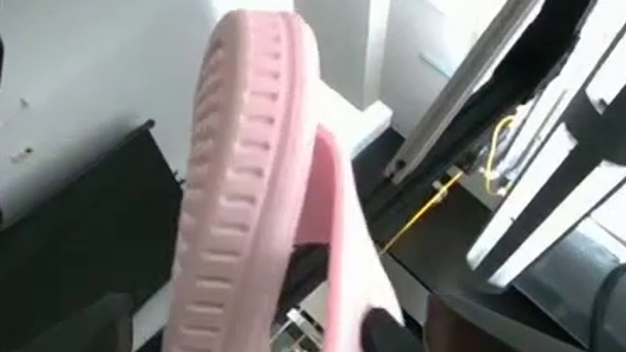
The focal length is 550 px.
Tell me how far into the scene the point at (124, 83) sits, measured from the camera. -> Roughly 9.9 ft.
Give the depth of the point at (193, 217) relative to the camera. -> Roughly 0.4 ft.
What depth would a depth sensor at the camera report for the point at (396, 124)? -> Roughly 13.6 ft.
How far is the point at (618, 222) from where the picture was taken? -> Roughly 7.7 ft.
